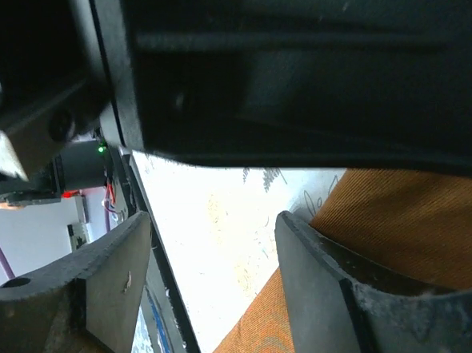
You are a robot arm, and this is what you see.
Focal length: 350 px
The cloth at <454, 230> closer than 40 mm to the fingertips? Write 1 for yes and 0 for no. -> 0
